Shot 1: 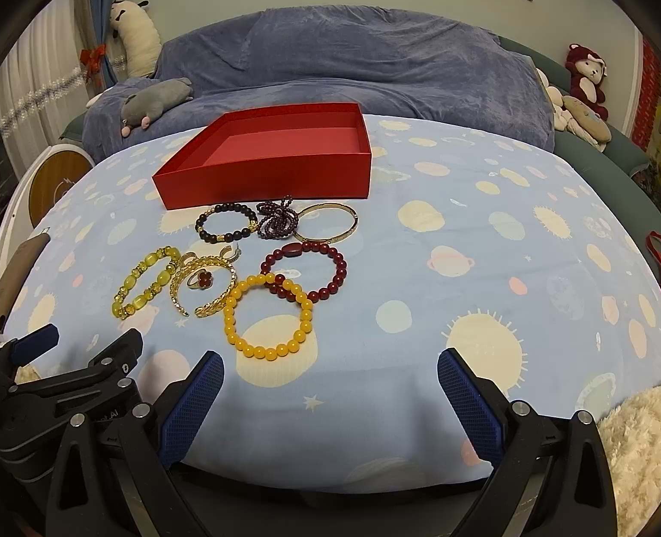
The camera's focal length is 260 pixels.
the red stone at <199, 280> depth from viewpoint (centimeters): 19
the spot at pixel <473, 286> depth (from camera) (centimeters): 19
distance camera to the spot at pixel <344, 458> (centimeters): 11
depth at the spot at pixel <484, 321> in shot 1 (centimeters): 16
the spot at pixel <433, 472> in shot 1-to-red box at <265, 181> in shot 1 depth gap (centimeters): 15
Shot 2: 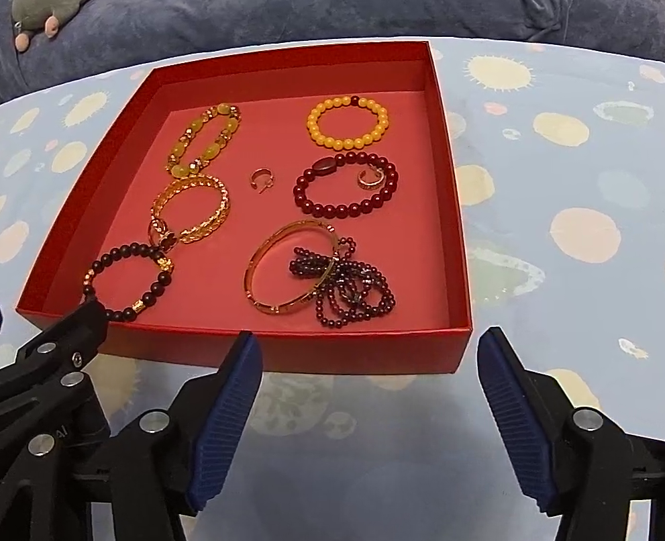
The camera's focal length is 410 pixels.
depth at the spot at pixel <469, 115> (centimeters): 30
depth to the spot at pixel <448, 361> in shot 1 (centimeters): 10
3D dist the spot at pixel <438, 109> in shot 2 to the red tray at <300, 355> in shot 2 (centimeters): 17
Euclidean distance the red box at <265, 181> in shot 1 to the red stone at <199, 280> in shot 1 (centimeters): 12
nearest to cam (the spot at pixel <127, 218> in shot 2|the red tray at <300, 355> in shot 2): red tray at <300, 355> in shot 2
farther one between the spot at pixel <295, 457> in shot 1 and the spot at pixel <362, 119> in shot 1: spot at pixel <362, 119> in shot 1
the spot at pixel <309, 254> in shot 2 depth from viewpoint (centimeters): 23
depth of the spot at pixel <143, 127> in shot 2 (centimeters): 31
